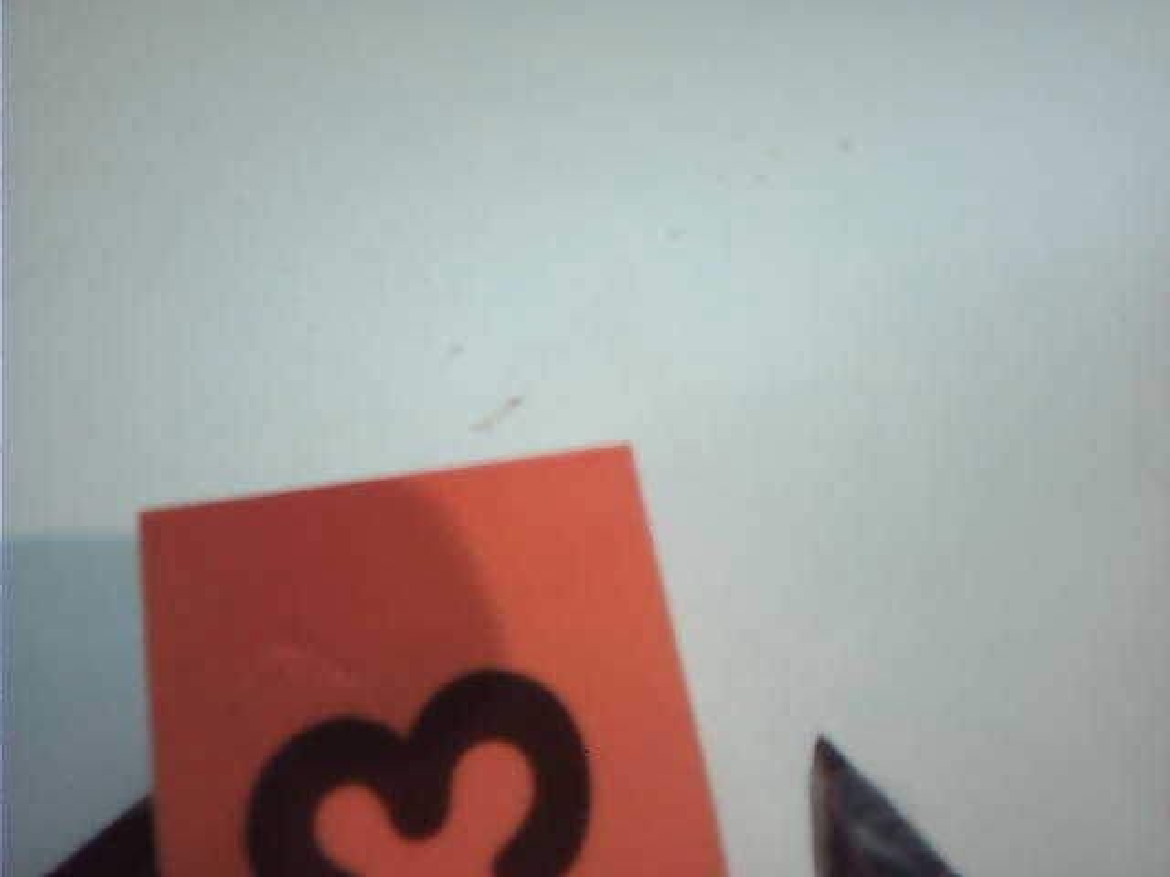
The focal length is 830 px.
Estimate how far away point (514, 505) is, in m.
0.088
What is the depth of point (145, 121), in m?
0.202
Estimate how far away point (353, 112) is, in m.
0.214
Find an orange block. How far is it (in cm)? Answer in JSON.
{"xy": [415, 675], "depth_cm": 8.0}
